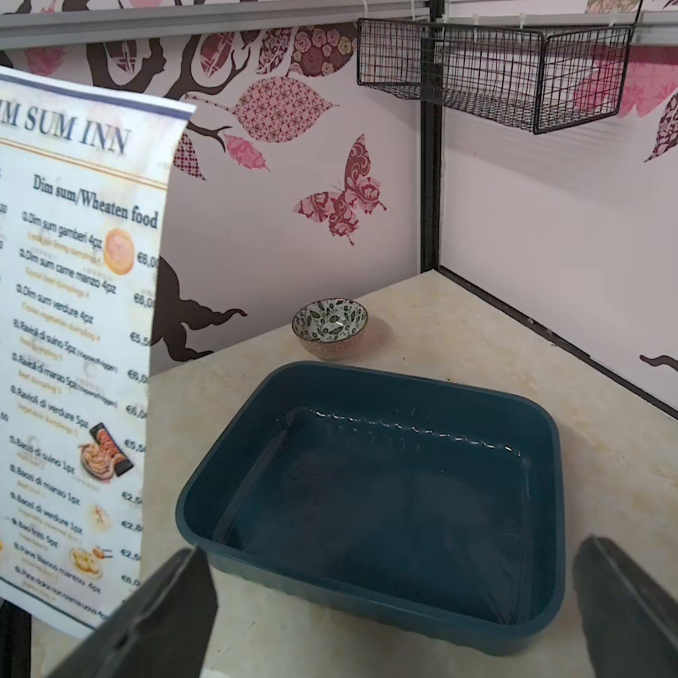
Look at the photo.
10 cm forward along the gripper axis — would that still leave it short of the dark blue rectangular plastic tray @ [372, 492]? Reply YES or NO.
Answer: YES.
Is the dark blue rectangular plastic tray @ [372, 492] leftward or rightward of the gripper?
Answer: Left, no doubt.
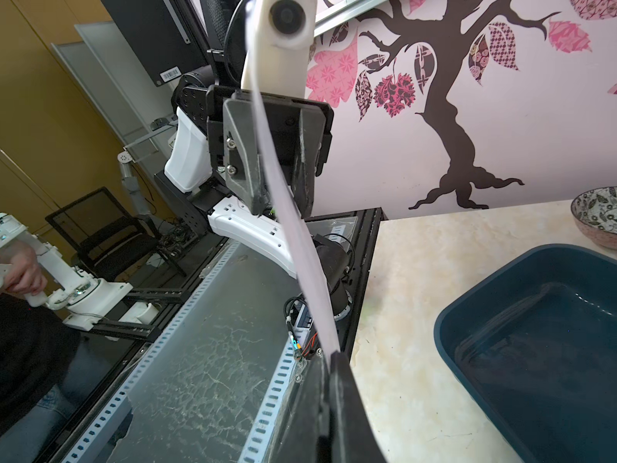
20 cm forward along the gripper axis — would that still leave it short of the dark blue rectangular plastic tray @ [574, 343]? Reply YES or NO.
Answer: NO.
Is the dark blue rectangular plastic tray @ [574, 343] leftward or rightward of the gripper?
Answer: Right, no doubt.
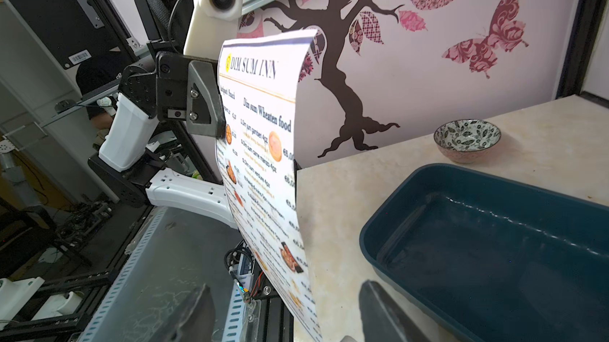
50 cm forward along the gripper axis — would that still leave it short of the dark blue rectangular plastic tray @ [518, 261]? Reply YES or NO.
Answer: NO.
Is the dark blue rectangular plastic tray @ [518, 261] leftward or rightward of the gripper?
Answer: Right, no doubt.
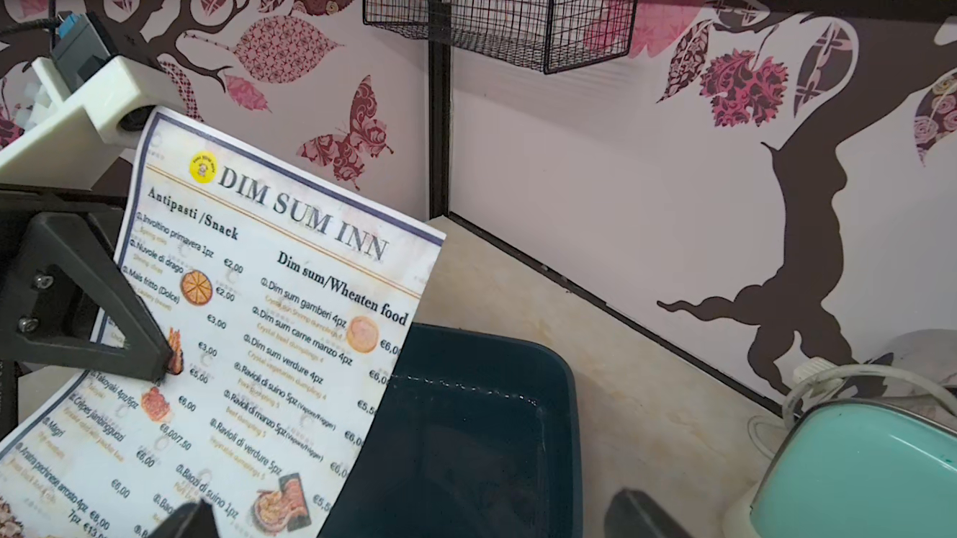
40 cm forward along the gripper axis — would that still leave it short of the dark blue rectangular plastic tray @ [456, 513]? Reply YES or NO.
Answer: NO.
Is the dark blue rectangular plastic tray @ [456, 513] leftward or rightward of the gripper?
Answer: Right, no doubt.
